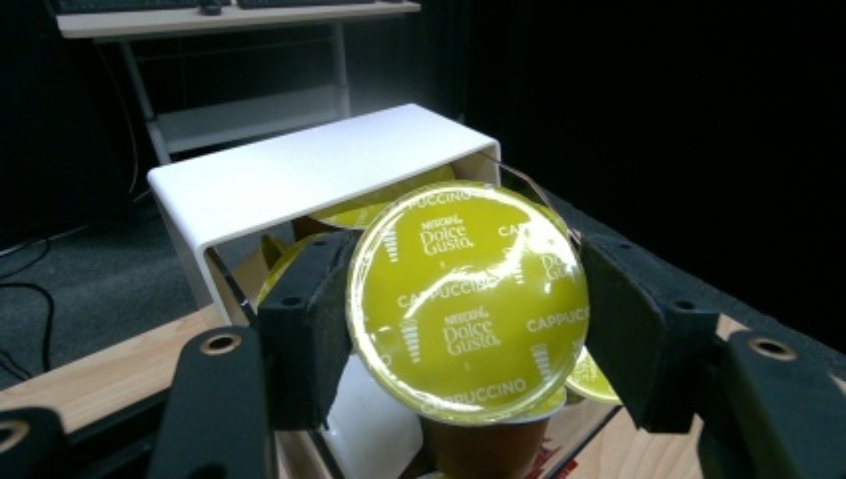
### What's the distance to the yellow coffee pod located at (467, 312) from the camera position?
7.8 centimeters

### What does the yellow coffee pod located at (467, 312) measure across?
4.5 centimeters

